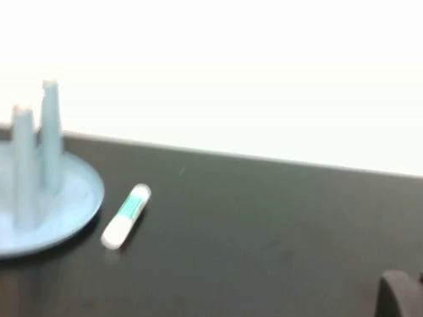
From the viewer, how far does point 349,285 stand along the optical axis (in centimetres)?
48.9

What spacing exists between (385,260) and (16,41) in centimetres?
52.1

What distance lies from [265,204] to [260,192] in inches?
0.93

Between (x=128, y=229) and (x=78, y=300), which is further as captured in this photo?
(x=128, y=229)

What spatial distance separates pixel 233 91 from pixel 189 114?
0.227ft

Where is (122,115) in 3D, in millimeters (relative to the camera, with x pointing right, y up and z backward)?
(-123, 60, -710)

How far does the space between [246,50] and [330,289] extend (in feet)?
1.096

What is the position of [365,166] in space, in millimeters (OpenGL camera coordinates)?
(226, -11, -758)

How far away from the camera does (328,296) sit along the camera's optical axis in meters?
0.468

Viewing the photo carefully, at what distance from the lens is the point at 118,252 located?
18.61 inches

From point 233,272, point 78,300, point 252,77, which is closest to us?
point 78,300

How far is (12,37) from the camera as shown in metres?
0.664

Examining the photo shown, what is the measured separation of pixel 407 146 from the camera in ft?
2.443

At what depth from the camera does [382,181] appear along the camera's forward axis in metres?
0.698

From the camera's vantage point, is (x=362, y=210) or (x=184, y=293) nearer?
(x=184, y=293)

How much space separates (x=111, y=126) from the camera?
2.354 ft

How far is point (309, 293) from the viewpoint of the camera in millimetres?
469
